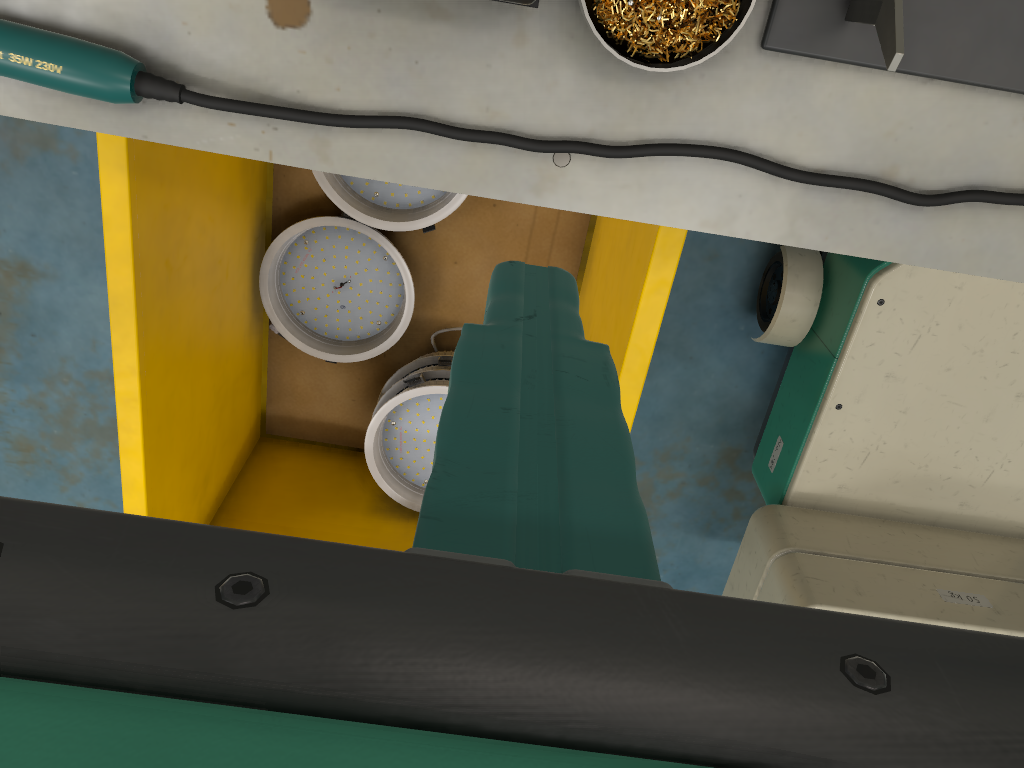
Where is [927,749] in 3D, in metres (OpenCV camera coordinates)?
(0.036, 0.031, 0.067)

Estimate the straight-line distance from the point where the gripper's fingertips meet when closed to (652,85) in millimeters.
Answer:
164

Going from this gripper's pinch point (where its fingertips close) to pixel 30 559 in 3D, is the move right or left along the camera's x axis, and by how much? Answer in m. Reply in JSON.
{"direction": "left", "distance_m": 0.048}

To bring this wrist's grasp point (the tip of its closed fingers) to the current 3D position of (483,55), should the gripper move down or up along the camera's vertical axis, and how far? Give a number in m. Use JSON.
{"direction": "up", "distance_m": 0.113}

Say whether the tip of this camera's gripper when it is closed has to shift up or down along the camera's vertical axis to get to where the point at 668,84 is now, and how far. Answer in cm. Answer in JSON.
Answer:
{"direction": "up", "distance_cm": 10.3}

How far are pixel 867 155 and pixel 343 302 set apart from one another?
25.71 inches

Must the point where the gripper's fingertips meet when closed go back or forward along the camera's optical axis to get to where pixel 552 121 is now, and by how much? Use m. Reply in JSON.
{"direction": "forward", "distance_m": 0.123}

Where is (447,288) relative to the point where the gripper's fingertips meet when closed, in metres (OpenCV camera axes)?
(-0.078, -0.089, 0.692)

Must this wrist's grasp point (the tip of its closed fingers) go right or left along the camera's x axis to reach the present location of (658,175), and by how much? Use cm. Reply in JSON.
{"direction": "right", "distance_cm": 5.9}

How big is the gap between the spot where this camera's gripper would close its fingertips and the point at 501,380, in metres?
0.071

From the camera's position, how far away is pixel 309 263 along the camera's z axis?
870 mm

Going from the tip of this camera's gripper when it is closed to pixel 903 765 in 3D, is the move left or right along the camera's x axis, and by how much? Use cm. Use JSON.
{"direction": "right", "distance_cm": 2.8}

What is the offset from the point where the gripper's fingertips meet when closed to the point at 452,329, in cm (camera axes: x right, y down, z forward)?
(-7.4, -4.4, 71.1)

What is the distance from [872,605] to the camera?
90.6 cm

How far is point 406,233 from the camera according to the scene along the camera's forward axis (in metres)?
0.870

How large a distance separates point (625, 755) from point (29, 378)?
1421mm

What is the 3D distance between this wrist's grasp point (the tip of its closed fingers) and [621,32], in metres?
0.146

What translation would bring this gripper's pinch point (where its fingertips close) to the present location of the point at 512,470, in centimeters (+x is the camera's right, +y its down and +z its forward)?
(-0.4, 3.3, -9.3)

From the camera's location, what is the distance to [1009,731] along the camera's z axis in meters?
0.070

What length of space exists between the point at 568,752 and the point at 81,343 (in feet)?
4.411
